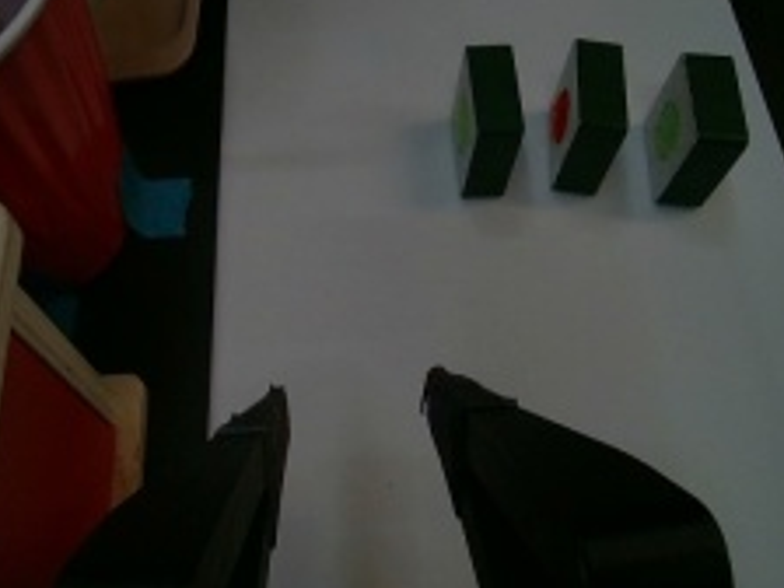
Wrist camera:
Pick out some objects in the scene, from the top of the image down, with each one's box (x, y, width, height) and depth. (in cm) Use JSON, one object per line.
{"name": "green rectangular block", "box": [550, 38, 80, 158], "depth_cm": 20.8}
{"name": "green rectangular block", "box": [452, 46, 73, 154], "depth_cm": 20.7}
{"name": "green rectangular block", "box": [644, 52, 105, 154], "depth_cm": 20.6}
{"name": "green round object", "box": [452, 91, 24, 63], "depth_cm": 22.5}
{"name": "green round object", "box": [654, 102, 28, 59], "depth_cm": 22.2}
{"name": "blue tape", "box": [122, 154, 70, 84], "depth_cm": 23.8}

